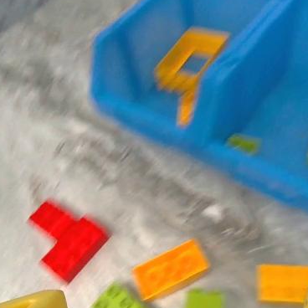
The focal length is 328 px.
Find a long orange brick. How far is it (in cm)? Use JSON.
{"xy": [171, 269], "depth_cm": 29.9}
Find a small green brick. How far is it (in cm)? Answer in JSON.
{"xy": [205, 306], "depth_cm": 26.8}
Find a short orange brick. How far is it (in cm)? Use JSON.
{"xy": [286, 283], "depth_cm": 28.4}
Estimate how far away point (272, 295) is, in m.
0.28
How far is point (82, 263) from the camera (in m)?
0.33
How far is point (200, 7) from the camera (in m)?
0.47
